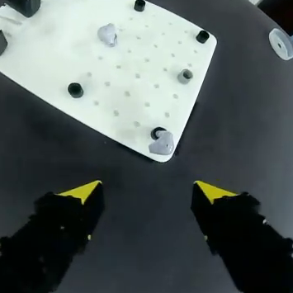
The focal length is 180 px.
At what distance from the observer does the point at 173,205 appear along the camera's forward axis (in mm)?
160

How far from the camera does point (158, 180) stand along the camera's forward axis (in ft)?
0.517

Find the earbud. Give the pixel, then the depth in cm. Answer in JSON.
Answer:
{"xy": [162, 144], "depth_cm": 11.9}

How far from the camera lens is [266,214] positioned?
18.1 centimetres

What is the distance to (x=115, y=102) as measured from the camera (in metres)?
0.147

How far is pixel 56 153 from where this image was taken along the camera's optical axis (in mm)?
142

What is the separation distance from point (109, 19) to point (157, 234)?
0.226 m

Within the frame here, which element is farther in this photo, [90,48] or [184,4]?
[184,4]

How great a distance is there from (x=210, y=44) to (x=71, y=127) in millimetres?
175

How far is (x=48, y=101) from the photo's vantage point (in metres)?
0.137

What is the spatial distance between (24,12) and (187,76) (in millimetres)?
201

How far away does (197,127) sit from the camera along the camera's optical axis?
0.543 feet

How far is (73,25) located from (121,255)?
0.793 ft

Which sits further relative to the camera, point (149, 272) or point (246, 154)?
point (246, 154)

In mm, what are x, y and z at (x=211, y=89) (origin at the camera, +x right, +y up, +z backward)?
(70, 60, -171)

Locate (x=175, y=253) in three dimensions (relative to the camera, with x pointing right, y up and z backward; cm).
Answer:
(2.9, -11.5, -15.9)

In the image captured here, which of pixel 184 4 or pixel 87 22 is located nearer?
pixel 87 22

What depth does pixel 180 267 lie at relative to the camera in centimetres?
16.0
